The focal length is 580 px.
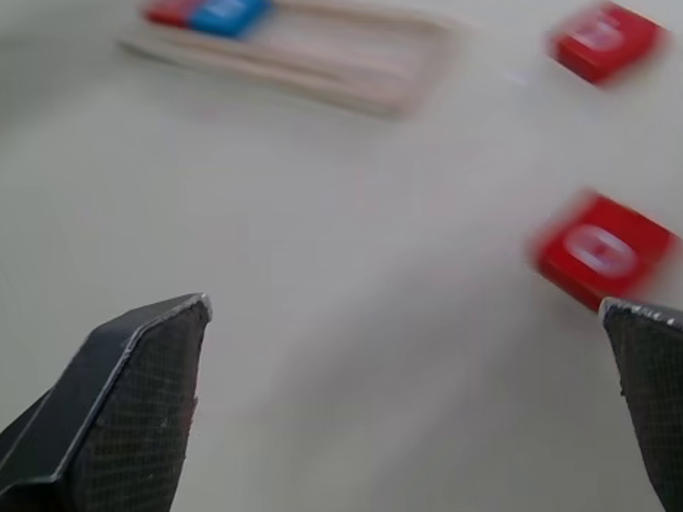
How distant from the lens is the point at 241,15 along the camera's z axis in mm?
286

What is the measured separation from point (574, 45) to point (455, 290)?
4.56 inches

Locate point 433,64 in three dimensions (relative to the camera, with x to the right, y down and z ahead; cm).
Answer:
(3.8, -7.8, 23.7)

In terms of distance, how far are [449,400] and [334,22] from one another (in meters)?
0.191

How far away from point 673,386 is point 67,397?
79mm

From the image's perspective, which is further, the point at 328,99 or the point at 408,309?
the point at 328,99

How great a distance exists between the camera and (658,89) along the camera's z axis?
200 mm

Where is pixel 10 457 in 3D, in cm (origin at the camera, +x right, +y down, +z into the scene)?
(-3.4, 2.1, 5.8)

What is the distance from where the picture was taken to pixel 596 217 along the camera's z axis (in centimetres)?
16.7

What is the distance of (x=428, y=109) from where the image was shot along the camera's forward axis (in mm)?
222

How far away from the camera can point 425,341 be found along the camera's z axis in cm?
16.5

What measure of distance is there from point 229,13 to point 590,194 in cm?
19.9

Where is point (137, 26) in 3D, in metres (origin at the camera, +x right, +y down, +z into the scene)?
(-0.108, -0.122, 0.313)

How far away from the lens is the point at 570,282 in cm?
16.0

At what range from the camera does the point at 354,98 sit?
0.237 meters

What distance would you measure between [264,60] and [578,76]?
136 mm

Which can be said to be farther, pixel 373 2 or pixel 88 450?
pixel 373 2

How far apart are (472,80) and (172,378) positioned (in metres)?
0.183

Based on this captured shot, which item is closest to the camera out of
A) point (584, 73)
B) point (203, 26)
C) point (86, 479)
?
point (86, 479)

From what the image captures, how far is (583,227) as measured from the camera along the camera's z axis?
167mm

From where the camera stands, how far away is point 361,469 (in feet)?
0.474

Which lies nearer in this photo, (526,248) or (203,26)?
(526,248)

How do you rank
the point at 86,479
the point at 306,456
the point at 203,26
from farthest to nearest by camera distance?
the point at 203,26, the point at 306,456, the point at 86,479
